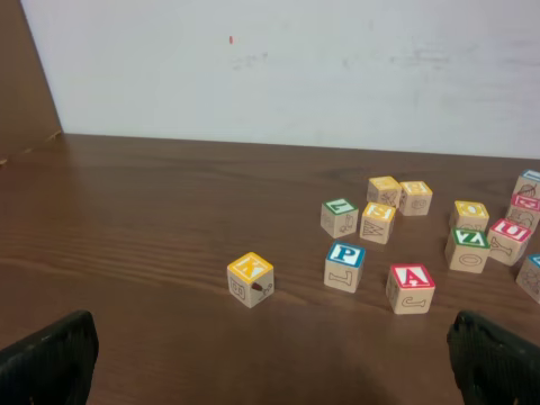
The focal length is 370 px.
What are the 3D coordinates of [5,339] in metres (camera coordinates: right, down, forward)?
(-0.215, 0.111, 0.294)

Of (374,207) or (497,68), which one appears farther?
(497,68)

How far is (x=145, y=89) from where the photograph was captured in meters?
0.631

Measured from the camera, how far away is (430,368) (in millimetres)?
265

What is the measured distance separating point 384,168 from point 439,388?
348 mm

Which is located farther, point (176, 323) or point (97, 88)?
point (97, 88)

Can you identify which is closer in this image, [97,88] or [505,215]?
[505,215]

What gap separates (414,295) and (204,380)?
0.177m

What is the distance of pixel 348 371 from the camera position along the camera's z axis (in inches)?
10.39

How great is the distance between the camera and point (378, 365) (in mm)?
269

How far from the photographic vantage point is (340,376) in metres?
0.261

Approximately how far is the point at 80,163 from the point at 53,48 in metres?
0.221

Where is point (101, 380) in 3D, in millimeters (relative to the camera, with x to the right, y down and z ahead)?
(-121, 129, 261)

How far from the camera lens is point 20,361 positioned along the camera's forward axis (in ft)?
0.227

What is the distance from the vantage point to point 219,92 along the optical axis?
608 mm

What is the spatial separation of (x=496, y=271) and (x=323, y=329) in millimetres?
186

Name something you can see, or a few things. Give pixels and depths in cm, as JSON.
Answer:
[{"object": "white wall", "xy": [358, 56], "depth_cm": 53.8}]

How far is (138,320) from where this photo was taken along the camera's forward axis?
0.308 m
